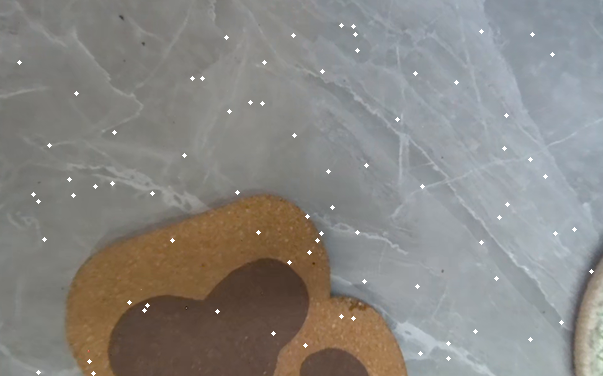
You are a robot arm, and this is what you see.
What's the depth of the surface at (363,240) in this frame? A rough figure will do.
roughly 0.15 m

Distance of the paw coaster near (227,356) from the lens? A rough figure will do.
roughly 0.14 m

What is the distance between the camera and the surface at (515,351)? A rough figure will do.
roughly 0.15 m

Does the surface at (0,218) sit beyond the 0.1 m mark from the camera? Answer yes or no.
yes

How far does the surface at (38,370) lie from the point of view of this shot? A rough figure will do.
roughly 0.15 m

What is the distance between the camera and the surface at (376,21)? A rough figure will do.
roughly 0.16 m

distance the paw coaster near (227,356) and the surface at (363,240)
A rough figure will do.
roughly 0.06 m

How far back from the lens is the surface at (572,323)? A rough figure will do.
roughly 0.15 m

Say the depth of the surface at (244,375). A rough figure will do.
roughly 0.14 m

